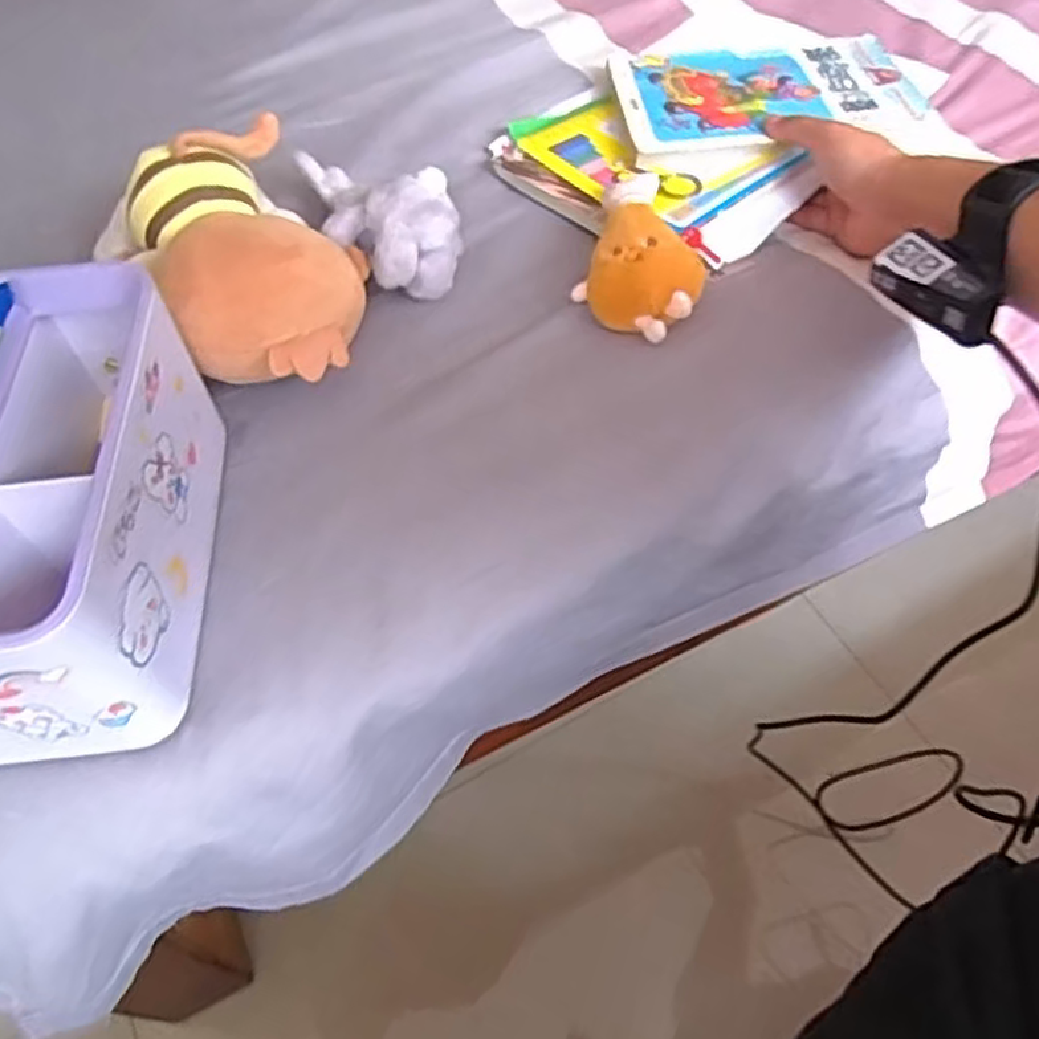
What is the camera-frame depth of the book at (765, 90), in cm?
66.0
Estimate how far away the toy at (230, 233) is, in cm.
52.7
